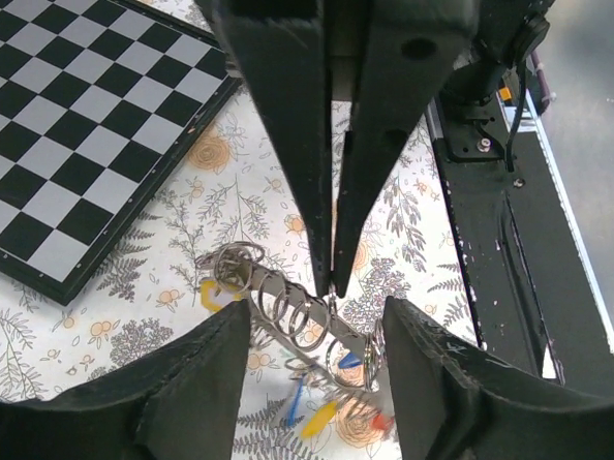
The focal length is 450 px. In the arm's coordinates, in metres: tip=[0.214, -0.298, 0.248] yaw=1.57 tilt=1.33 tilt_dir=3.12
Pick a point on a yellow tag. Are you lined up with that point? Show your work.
Yellow tag: pixel (324, 414)
Spot straight below the gripper: (296, 402)
Error right in the image ≈ 0.021 m
Error up in the image ≈ -0.009 m
Image right, in the arm's axes = (cos(yaw), sin(yaw)) = (cos(1.57), sin(1.57)) = (0.001, 1.000)
Image up, in the arm's axes = (-sin(yaw), cos(yaw)) = (-1.000, 0.001)
Move = error right × image right + error up × image up = 0.021 × (0.001, 1.000) + (-0.009) × (-1.000, 0.001) = (0.009, 0.021) m
Goal = tip + move = (0.214, -0.298) + (0.009, 0.021) = (0.223, -0.277) m
Distance to move = √(0.009² + 0.021²) = 0.023 m
Lined up (within 0.02 m)? 0.023 ≥ 0.02, so no
